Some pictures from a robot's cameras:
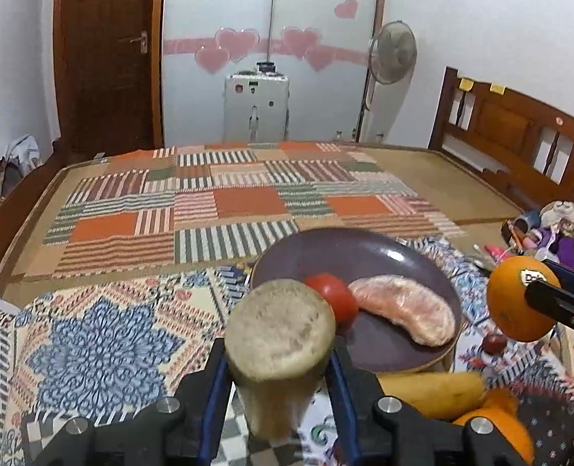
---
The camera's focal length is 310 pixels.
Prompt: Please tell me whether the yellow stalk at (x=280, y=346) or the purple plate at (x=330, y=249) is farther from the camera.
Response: The purple plate lies farther out.

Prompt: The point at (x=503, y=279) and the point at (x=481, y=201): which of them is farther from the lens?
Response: I think the point at (x=481, y=201).

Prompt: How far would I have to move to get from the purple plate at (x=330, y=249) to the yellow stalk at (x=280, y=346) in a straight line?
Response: Estimated: 247 millimetres.

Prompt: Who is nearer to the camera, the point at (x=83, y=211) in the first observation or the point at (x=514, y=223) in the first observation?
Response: The point at (x=83, y=211) in the first observation is closer.

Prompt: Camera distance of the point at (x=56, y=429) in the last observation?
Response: The depth is 133 millimetres.

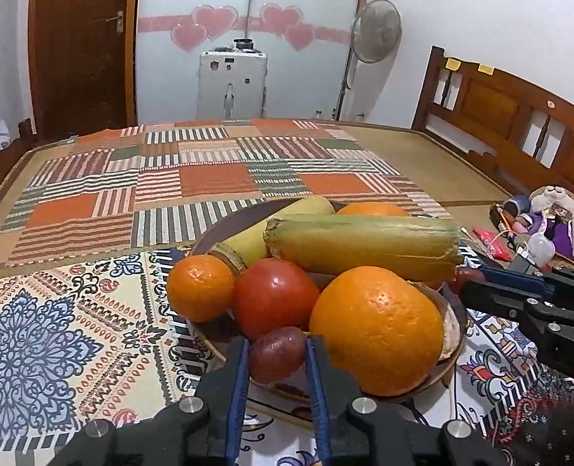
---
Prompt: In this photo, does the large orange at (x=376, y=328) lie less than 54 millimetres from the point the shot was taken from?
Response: no

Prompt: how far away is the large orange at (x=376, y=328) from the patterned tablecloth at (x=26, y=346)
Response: Straight line: 220 millimetres.

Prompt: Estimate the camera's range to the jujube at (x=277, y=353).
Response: The depth is 111 millimetres.

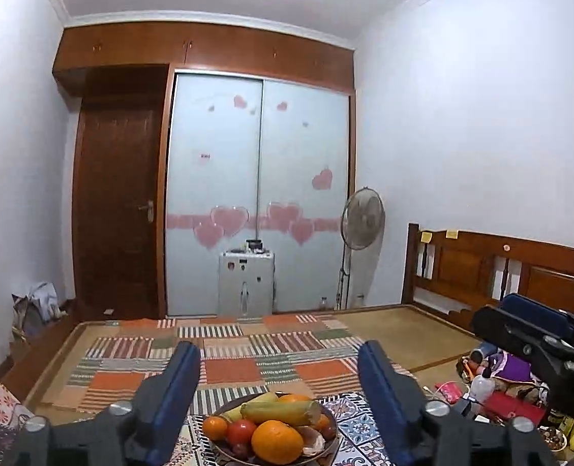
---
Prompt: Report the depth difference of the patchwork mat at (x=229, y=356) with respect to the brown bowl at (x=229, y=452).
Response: The patchwork mat at (x=229, y=356) is farther by 742 millimetres.

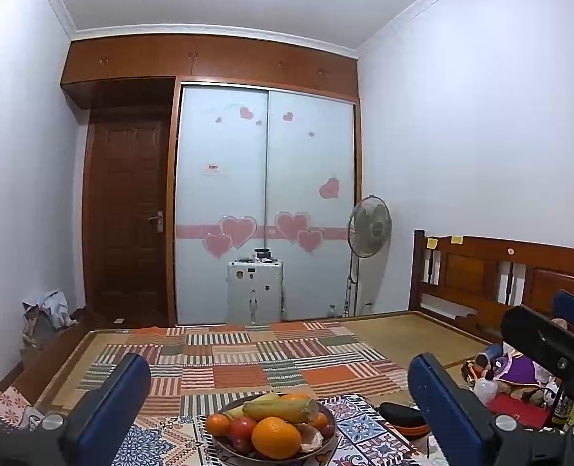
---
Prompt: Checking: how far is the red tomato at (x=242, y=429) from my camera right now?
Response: It's about 373 millimetres away.

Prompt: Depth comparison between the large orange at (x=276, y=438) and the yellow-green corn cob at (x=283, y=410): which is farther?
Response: The yellow-green corn cob.

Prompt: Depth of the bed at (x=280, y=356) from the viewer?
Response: The depth is 1176 millimetres.

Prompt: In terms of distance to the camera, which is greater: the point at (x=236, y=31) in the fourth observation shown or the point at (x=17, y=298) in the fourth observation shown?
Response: The point at (x=236, y=31) in the fourth observation shown, by depth.

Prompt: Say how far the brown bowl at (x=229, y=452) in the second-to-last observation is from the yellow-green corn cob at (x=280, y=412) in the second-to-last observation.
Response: The distance is about 93 millimetres.

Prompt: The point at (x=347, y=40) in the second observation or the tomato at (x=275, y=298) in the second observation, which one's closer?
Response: The tomato at (x=275, y=298) in the second observation is nearer the lens.

